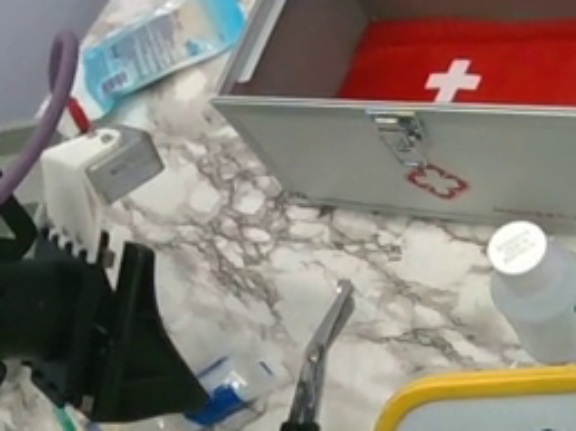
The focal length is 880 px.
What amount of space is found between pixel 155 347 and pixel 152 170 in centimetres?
10.0

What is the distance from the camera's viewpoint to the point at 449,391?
23.9 centimetres

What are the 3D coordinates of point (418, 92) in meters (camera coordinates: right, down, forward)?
(0.086, -0.079, 0.592)

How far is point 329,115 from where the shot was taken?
1.646 ft

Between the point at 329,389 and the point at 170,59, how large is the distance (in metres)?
0.353

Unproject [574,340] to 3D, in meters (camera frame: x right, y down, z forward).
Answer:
(0.153, 0.067, 0.458)

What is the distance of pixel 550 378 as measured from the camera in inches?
8.89

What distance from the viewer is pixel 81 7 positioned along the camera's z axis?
921mm

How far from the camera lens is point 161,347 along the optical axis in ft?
1.642

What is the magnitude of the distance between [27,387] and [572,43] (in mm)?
456

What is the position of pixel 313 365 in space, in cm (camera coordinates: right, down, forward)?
(1.6, 9.5, 55.0)

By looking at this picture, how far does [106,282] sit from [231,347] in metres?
0.144

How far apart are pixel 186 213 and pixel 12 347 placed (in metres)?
0.250

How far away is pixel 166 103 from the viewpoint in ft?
2.487

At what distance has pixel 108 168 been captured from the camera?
45.8 cm

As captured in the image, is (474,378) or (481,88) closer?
(474,378)

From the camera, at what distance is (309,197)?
61.5 cm

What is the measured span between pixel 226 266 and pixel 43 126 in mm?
253

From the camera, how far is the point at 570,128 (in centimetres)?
42.5
